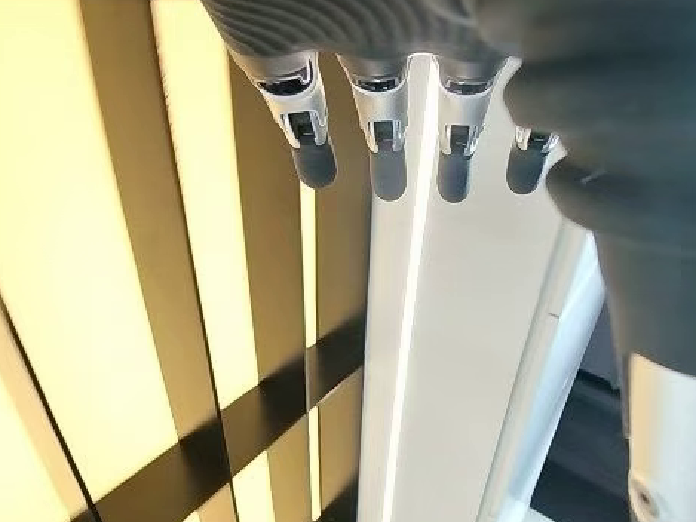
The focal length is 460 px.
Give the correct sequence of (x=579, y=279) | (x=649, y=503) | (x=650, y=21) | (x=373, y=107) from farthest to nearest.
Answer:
(x=579, y=279), (x=373, y=107), (x=649, y=503), (x=650, y=21)

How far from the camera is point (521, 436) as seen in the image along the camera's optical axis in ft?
2.666

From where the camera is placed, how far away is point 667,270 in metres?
0.064

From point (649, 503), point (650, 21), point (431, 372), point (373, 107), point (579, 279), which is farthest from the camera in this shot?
point (431, 372)

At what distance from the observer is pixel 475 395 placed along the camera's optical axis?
0.843 m

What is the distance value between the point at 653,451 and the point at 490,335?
72.6cm

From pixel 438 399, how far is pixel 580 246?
44.5 centimetres

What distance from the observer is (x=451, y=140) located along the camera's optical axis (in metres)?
0.169

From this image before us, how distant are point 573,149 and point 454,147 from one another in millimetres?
107

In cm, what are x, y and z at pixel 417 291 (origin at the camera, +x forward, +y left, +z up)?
(85.3, -13.1, -5.7)

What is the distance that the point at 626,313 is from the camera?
73 millimetres

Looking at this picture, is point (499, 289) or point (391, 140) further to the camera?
point (499, 289)

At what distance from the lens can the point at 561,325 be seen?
0.694 m

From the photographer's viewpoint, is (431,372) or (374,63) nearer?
(374,63)

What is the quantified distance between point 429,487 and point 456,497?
70 mm

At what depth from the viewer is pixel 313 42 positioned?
10.1 centimetres

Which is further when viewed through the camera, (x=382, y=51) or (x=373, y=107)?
(x=373, y=107)

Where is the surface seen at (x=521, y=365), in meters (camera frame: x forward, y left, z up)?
(0.753, -0.295, -0.178)

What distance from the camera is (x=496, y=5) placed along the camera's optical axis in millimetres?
66

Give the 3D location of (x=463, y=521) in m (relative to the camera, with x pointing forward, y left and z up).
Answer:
(1.004, -0.261, -0.589)

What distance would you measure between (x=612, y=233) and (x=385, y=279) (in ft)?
2.736

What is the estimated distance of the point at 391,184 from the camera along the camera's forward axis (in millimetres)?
191

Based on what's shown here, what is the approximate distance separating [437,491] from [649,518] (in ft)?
3.497
